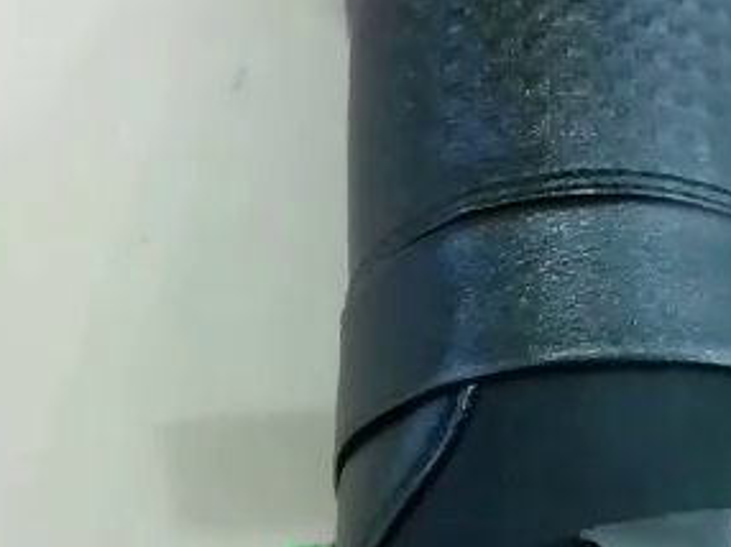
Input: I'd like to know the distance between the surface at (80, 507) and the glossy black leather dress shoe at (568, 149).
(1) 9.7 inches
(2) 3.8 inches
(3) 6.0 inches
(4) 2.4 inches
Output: (3)
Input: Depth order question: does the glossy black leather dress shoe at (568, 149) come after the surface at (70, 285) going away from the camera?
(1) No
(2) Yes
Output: (1)
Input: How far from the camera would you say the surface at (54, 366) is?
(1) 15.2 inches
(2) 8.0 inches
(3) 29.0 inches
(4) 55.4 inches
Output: (2)
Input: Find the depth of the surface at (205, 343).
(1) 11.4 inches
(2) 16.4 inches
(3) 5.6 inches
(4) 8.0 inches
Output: (4)
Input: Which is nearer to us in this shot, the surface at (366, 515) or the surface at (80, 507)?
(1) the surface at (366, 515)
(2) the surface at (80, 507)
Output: (1)
